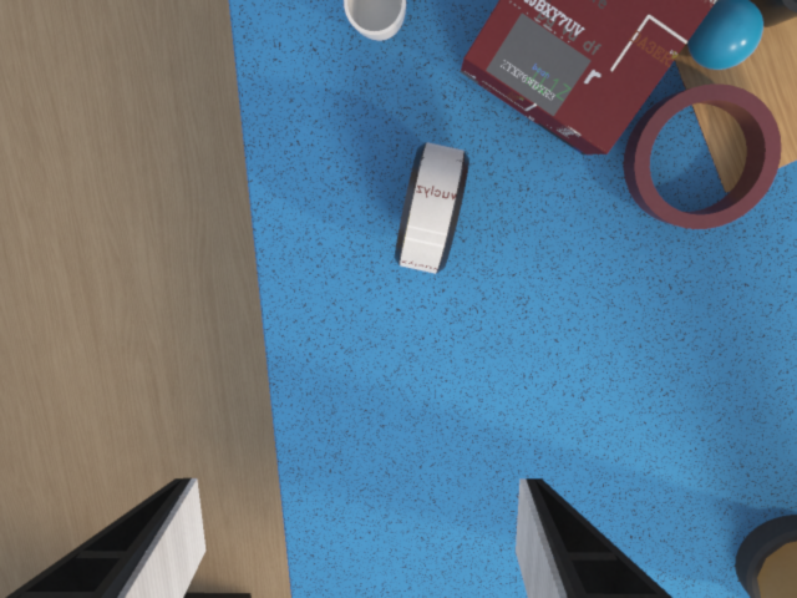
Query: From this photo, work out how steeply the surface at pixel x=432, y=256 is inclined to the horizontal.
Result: 39 degrees
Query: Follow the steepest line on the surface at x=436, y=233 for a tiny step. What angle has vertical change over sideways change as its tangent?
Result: 14 degrees
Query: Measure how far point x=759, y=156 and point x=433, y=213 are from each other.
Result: 23.5 centimeters
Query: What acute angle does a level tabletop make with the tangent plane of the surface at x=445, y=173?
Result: 38 degrees
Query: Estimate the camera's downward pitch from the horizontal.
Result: 76 degrees
